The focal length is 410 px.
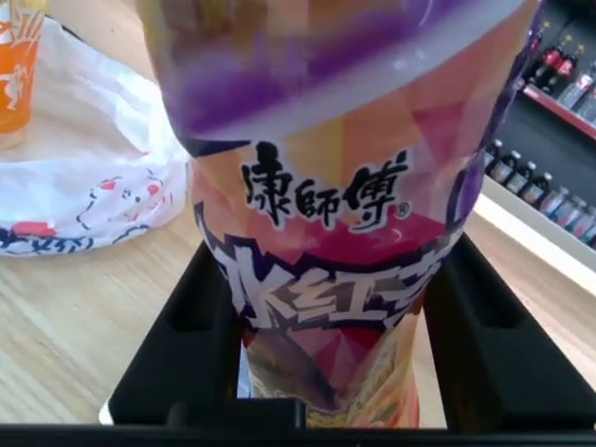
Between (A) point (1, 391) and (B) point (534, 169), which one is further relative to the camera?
(B) point (534, 169)

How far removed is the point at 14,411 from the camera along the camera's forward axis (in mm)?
186

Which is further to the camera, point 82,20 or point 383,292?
point 82,20

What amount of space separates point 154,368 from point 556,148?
80.04 inches

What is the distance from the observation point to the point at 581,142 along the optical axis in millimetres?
1669

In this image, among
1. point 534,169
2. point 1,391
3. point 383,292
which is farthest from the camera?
point 534,169

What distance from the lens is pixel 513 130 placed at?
1760mm

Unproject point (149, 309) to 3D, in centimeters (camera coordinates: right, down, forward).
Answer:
(-9.9, 5.8, 26.6)

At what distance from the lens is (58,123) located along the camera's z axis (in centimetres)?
35.2

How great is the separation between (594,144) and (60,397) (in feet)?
6.666

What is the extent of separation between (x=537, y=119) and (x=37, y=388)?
1982 mm

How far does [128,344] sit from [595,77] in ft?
6.400

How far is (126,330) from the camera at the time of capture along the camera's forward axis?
24.6 cm

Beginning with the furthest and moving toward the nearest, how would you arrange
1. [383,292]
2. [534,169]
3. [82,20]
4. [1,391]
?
[534,169] → [82,20] → [1,391] → [383,292]

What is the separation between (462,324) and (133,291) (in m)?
0.239

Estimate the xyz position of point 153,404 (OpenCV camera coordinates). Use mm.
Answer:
(-24, 30, 66)

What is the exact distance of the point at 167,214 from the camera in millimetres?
337

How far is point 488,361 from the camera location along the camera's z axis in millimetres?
73

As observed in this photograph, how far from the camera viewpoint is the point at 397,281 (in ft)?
0.248

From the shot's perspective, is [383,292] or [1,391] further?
[1,391]

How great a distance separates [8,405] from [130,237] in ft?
0.465

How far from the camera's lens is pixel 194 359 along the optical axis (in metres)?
0.074

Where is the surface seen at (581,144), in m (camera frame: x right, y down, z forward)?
(1.198, -0.333, 1.672)
